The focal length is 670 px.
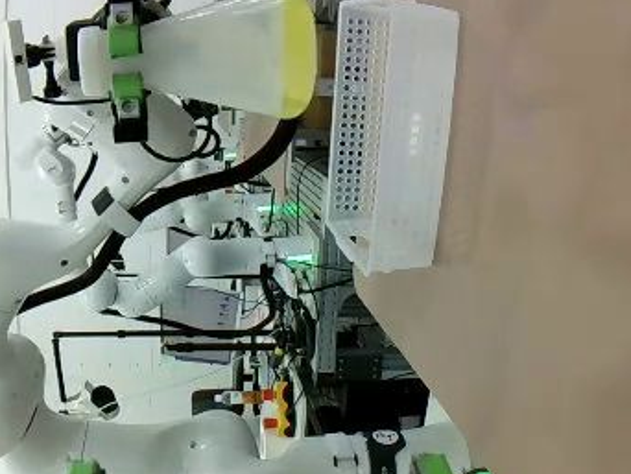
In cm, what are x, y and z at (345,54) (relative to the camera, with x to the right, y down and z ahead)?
(4.0, -22.5, 80.2)

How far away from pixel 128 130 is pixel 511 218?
0.313m

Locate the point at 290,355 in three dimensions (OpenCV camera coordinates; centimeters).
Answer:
(-8.0, 39.2, 219.7)

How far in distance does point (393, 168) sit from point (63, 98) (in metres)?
0.325

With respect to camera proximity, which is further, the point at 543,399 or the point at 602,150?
the point at 543,399

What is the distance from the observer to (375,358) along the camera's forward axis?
2086 millimetres

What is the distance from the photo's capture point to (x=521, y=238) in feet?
1.722

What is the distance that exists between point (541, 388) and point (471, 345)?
0.130 m

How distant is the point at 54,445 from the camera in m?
0.752

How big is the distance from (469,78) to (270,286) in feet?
5.220

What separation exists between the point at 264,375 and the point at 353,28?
80.08 inches

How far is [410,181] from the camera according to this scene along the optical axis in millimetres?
675

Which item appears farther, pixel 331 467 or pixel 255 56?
pixel 331 467

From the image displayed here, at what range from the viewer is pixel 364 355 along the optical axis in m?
2.077

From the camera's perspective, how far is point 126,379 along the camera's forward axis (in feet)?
13.777

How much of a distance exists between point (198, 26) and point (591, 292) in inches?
12.86

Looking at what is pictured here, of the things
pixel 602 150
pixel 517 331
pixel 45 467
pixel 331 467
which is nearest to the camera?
pixel 602 150

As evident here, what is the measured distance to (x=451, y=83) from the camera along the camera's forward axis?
0.650 m

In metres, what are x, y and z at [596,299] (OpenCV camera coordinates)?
(0.189, 0.038, 0.418)

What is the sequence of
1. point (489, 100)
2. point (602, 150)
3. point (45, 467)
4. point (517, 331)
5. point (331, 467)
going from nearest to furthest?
point (602, 150)
point (517, 331)
point (489, 100)
point (45, 467)
point (331, 467)

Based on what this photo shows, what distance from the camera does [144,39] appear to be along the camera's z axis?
45.9 centimetres

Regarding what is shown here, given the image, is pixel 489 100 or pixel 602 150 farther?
pixel 489 100

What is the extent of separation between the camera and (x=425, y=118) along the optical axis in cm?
65.4
